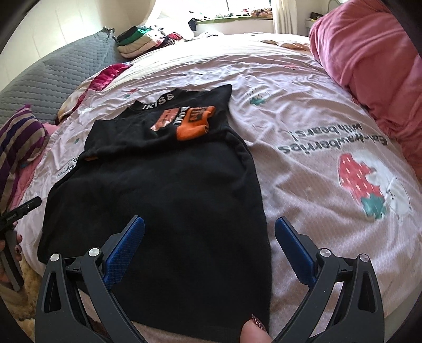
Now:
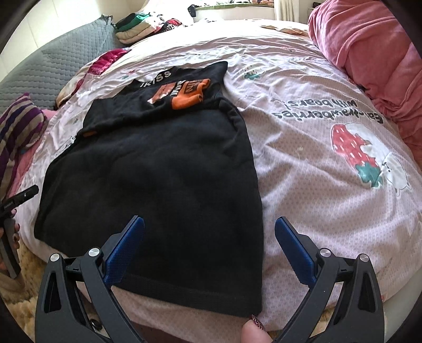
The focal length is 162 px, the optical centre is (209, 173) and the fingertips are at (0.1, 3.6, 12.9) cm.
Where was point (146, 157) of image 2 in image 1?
[151, 196]
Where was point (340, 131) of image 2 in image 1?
[346, 162]
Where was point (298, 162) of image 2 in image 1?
[306, 204]
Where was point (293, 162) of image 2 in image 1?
[302, 204]
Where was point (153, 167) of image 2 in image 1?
[160, 209]
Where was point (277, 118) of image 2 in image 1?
[285, 155]
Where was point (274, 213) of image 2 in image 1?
[283, 258]
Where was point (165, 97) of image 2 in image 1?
[169, 125]
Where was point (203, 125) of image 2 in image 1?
[210, 161]
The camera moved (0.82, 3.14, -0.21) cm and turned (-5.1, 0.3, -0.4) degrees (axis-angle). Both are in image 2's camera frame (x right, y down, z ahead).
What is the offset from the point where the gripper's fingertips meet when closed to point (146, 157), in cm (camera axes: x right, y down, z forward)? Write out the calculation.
Match in image 1: (151, 196)
Lens distortion: too large to triangulate
Depth by eye ≈ 19.4 cm
Right of the camera ≈ -8.0 cm
Down from the camera ≈ -2.1 cm
From the fingertips = (right, down, depth) - fingertips = (-8.0, -2.1, 19.4) - (0.1, 3.6, 12.9) = (-8.1, -5.7, 6.5) cm
Between the fingers? no
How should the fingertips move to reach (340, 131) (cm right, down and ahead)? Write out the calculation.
Match in image 1: (346, 162)
Lens distortion: too large to triangulate
Depth by eye ≈ 18.0 cm
Right of the camera ≈ 19.8 cm
Down from the camera ≈ -6.3 cm
From the fingertips = (right, down, depth) - fingertips = (19.8, -6.3, 18.0) - (0.1, 3.6, 12.9) = (19.7, -9.9, 5.1) cm
Between the fingers? no
